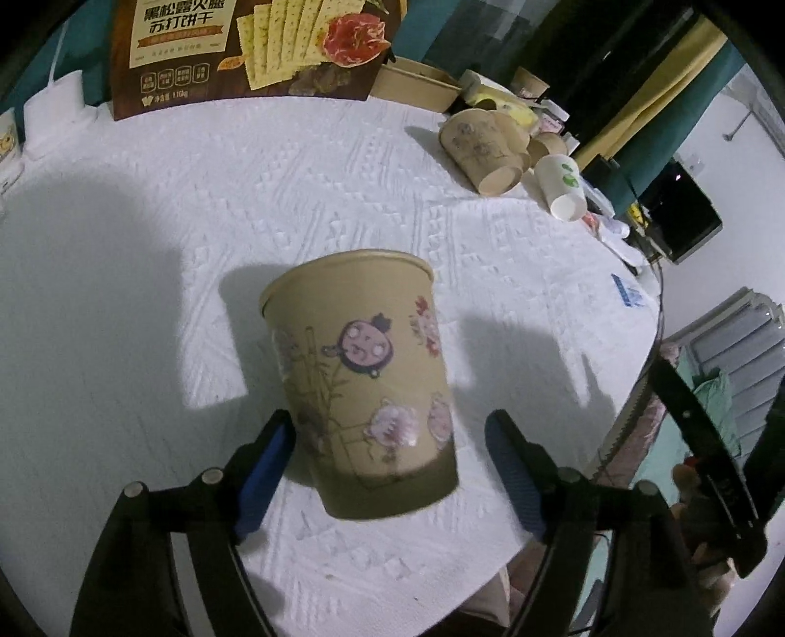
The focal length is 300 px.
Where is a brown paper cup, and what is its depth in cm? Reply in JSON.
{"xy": [350, 319], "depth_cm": 9.1}
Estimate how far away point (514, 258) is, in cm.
26.0
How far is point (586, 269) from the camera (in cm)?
32.0
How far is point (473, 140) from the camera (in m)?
0.257
